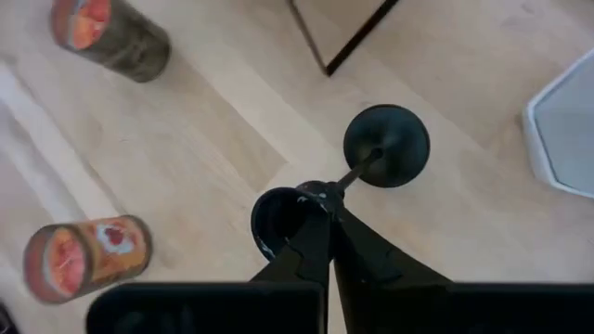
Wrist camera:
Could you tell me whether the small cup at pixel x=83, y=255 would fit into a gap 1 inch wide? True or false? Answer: False
